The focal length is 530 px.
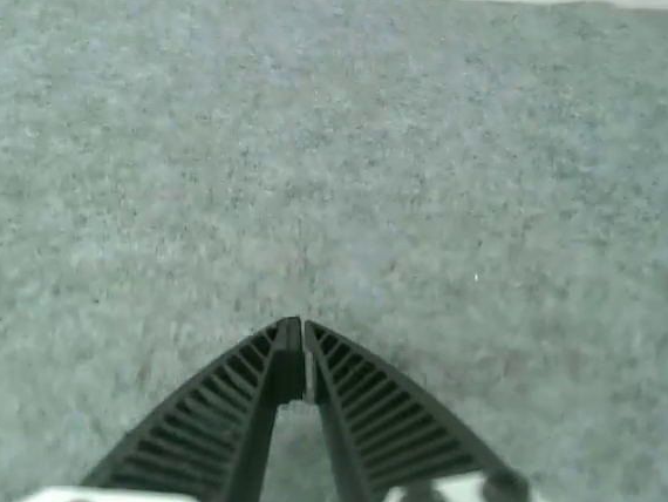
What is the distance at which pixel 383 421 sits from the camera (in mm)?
95

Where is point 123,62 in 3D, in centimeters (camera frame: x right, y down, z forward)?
(-12.8, -11.5, 32.2)

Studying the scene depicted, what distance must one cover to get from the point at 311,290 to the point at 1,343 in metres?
0.122

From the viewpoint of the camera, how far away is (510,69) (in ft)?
1.224

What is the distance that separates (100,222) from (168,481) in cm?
19.0

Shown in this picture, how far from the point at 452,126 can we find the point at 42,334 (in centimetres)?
24.6

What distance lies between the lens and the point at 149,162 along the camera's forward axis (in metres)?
0.271

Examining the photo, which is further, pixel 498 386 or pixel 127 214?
pixel 127 214

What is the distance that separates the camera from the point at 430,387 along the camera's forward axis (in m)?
0.213

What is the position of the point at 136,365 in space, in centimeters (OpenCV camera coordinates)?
(-7.6, 4.4, 20.3)

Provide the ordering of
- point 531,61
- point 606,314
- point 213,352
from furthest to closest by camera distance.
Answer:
point 531,61
point 606,314
point 213,352

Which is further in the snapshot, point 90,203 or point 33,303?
point 90,203

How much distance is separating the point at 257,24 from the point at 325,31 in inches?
1.89

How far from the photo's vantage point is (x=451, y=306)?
240 millimetres

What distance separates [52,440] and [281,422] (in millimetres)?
79

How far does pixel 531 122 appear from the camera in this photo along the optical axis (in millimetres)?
337

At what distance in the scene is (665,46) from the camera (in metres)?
0.426

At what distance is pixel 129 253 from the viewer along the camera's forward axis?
0.235m

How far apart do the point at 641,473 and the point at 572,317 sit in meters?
0.069

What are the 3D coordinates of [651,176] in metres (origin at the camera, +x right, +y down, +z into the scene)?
(0.189, -0.045, 0.318)

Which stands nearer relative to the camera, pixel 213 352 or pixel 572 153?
pixel 213 352

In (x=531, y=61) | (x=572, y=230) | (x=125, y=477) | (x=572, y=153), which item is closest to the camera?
(x=125, y=477)

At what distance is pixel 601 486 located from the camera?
0.198 m
